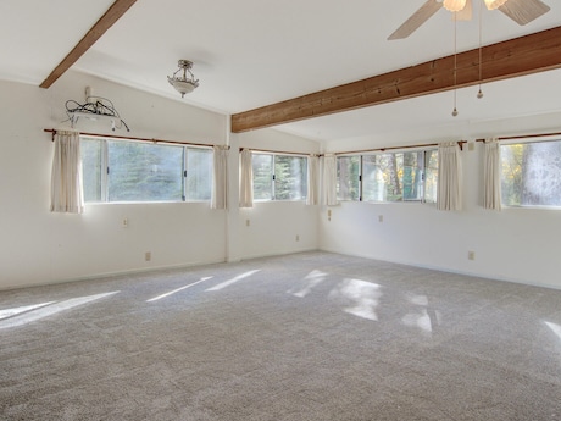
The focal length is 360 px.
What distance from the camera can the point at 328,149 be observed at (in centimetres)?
734

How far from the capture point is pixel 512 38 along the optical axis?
2.95 metres

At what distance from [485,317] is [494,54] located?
243 centimetres

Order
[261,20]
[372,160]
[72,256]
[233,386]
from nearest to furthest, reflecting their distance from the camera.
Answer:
[233,386] → [261,20] → [72,256] → [372,160]

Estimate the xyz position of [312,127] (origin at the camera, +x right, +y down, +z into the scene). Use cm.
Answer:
(56, -148, 639)

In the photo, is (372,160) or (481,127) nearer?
(481,127)

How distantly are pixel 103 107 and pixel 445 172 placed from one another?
197 inches

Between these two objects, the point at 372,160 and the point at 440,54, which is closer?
the point at 440,54

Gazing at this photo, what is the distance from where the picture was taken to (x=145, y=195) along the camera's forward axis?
523 cm

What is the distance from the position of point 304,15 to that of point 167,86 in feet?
8.73

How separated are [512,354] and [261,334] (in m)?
1.92

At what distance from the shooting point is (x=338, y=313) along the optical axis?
12.1 feet

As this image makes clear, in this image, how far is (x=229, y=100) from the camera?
5.17 meters

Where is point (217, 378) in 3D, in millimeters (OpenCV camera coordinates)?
(-412, 1084, 2390)

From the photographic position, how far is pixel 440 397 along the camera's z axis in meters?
2.27

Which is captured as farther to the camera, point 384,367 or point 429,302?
point 429,302

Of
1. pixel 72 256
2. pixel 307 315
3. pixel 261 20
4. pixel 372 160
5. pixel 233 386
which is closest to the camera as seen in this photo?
pixel 233 386

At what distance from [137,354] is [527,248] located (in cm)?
494

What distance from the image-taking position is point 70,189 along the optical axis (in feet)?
14.4

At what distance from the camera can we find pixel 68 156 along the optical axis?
14.4 feet

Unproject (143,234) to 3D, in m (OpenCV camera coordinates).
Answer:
(-2.00, 0.35, 5.21)

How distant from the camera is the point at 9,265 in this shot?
4.20m

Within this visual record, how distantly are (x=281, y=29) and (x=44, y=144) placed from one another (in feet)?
10.9
